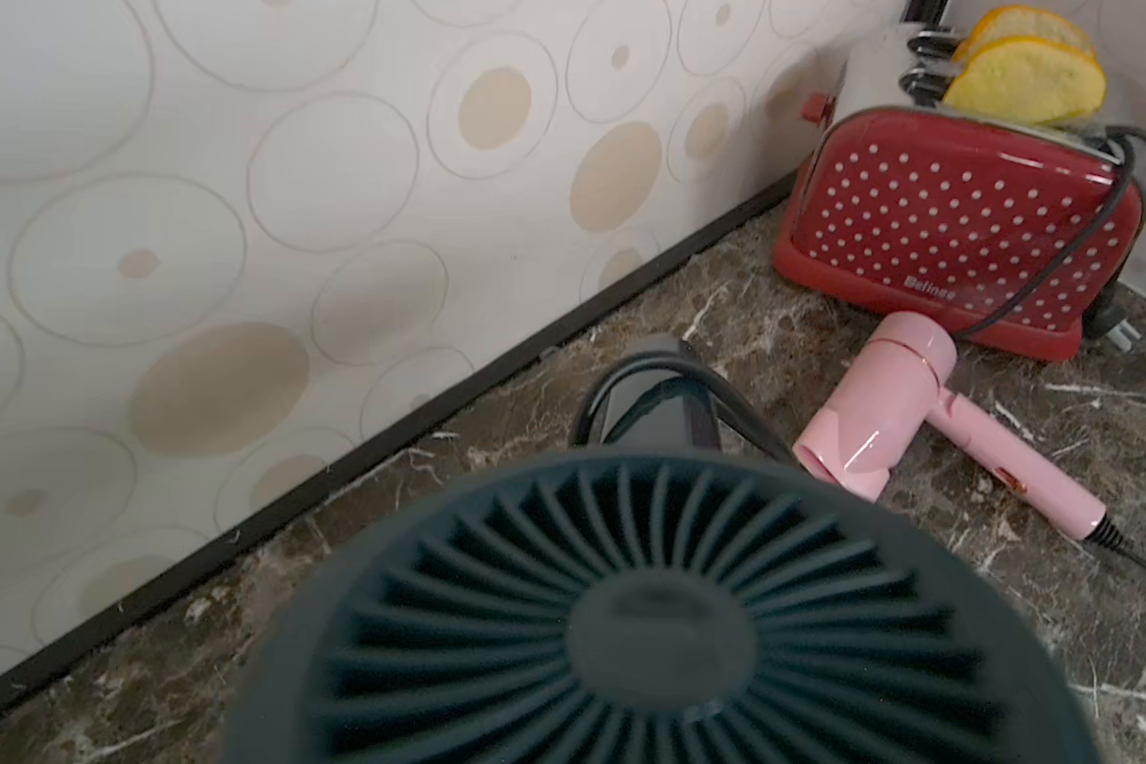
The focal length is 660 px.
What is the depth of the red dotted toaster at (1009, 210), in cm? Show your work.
True size ≈ 24.9 cm
Edges: (819, 139), (1127, 255)
Size in the image = √((1127 − 819)² + (255 − 139)²) = 329 px
Depth = focal length × true size / size in the image = 660 × 24.9 / 329 = 50.0 cm
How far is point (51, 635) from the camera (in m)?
0.436
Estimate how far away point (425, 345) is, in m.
0.539
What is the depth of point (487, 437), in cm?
52.7
